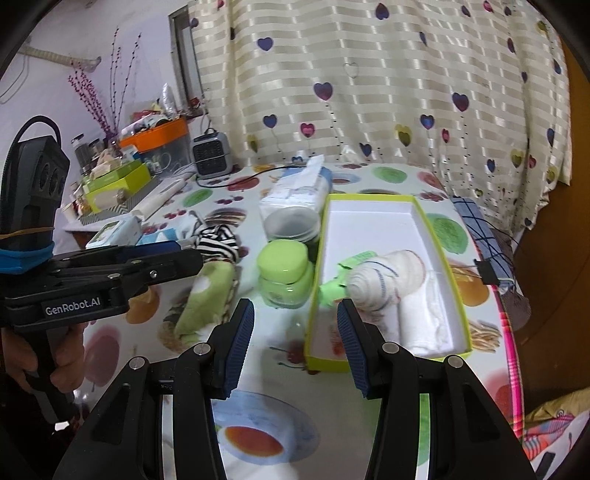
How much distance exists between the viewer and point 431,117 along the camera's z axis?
0.493 metres

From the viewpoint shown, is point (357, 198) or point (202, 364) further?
point (357, 198)

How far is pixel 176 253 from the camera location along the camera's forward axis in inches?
5.39

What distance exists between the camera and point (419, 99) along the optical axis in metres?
0.489

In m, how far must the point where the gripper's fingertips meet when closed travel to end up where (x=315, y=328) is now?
0.094

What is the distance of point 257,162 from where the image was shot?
0.764m

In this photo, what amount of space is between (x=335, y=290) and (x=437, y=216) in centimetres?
25.8

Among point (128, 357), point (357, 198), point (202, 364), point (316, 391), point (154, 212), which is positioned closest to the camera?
point (202, 364)

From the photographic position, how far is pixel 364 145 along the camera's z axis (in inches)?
25.95

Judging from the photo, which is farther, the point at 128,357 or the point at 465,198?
the point at 465,198

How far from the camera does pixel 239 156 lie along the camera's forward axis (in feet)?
2.451

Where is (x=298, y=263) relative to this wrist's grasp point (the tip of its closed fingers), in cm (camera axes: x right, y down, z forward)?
(0.4, -2.2, 8.8)

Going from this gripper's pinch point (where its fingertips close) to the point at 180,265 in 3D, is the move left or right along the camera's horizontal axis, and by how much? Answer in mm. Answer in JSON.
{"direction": "left", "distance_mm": 76}

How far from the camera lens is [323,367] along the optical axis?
6.99 inches

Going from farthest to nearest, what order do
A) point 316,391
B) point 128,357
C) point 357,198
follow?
point 357,198, point 128,357, point 316,391

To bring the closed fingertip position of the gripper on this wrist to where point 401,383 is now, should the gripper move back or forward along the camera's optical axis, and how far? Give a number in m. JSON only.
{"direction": "back", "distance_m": 0.072}

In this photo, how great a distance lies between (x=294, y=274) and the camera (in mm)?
215

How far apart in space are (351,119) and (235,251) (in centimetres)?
58.3

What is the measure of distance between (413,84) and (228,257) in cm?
67.9

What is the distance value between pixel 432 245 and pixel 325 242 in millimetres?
150

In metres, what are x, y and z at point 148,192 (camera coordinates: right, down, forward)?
(-0.519, -0.198, 0.673)

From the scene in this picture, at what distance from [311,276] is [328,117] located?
621 mm

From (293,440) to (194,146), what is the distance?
0.690 metres

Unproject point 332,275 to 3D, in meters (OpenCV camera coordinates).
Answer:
(0.047, 0.034, 0.275)

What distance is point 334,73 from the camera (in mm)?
530

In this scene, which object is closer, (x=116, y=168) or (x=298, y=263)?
(x=298, y=263)

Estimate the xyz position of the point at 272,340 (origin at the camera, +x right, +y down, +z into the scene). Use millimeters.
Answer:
(-22, 95, 220)
